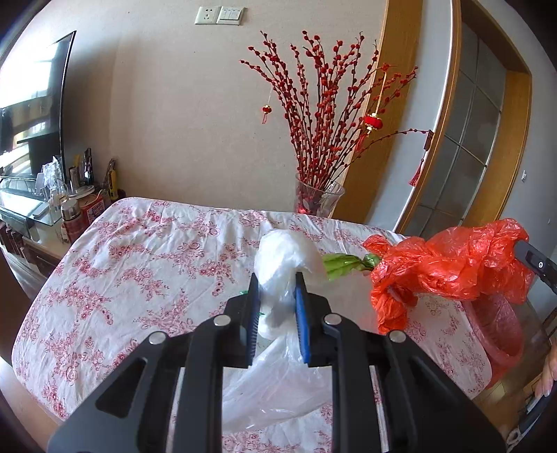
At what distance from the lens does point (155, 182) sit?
30.99 inches

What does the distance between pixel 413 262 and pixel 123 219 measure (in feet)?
1.345

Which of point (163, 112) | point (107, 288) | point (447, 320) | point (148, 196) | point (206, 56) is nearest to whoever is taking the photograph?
point (107, 288)

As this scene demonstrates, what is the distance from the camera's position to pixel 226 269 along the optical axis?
0.268 metres

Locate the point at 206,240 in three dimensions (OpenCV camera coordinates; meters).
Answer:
(-0.102, 0.019, 0.301)

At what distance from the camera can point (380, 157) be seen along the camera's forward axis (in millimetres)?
737

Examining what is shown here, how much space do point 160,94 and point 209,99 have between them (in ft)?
0.664

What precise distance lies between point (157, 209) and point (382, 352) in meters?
0.378

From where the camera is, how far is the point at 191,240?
29.3cm

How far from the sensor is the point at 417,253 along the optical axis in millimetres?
174

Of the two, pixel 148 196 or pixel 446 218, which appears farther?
pixel 446 218

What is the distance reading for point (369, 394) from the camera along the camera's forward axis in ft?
0.135

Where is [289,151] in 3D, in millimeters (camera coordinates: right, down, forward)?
(47, -276, 749)

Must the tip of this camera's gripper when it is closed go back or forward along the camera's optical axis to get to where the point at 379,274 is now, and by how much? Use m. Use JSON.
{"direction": "forward", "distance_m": 0.064}

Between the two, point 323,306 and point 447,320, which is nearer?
point 323,306

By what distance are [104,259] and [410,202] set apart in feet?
3.522

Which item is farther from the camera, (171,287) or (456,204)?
(456,204)

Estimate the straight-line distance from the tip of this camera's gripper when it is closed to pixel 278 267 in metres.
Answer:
0.032

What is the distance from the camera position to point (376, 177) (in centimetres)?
78.5

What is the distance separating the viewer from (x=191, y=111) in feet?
2.124

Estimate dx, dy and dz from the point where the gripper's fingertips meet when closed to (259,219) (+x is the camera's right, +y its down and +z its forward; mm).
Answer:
(-29, -48, 231)

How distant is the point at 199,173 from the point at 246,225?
1.788 feet

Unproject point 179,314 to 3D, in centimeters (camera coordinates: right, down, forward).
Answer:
(-10.2, 9.1, 19.5)

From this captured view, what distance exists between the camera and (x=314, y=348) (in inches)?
2.63

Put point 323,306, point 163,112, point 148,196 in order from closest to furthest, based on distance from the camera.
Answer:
point 323,306 → point 163,112 → point 148,196

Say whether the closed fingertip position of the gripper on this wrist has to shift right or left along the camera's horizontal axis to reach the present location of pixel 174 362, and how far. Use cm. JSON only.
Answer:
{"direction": "left", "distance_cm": 3.6}
